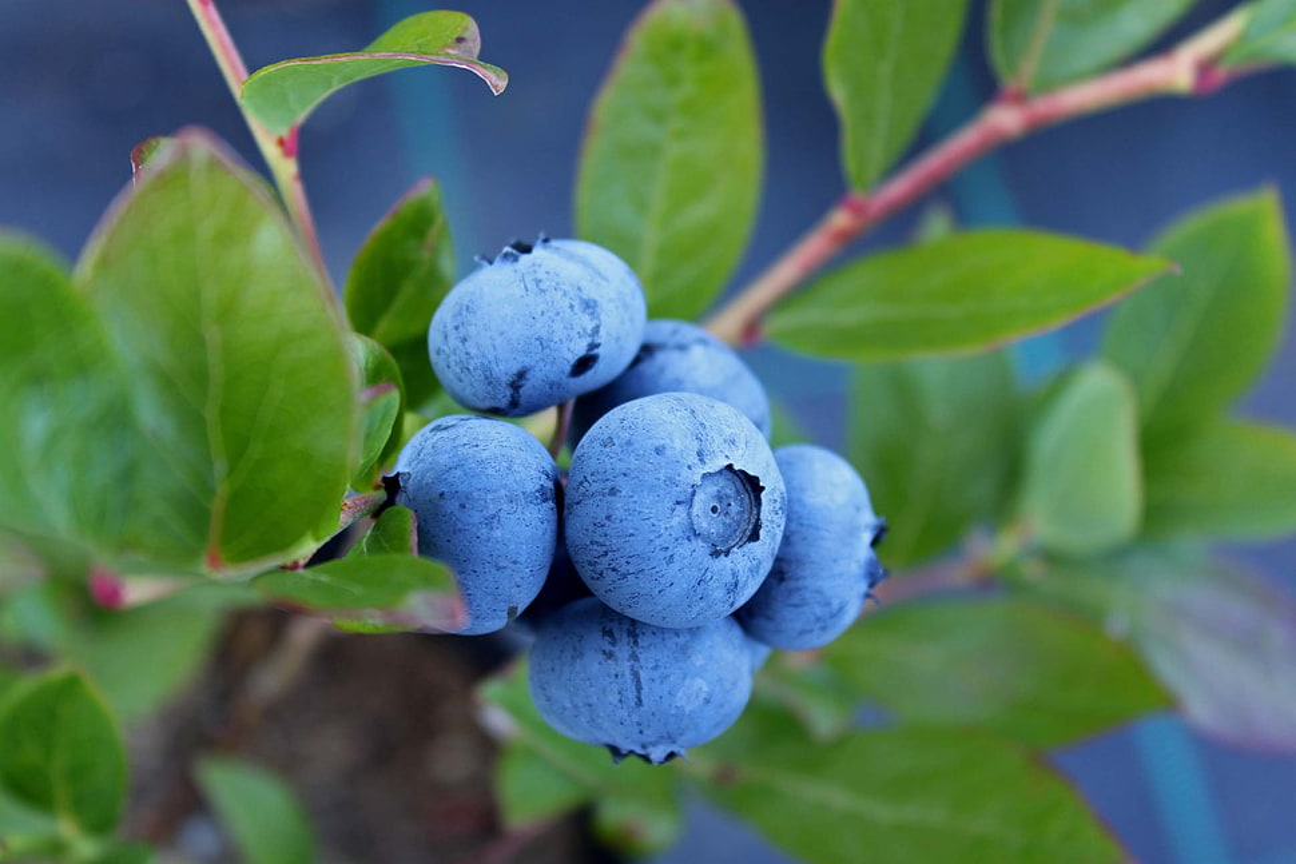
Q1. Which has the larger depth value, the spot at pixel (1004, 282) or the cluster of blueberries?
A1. The spot at pixel (1004, 282)

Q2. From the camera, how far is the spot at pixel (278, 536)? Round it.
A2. About 11 cm

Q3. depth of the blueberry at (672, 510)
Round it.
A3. About 11 cm

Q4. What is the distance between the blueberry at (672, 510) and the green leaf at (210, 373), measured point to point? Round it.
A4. About 3 cm

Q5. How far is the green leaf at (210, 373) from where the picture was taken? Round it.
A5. About 10 cm

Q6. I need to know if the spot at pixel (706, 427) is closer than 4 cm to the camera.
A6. Nope

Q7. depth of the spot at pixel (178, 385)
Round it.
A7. About 10 cm

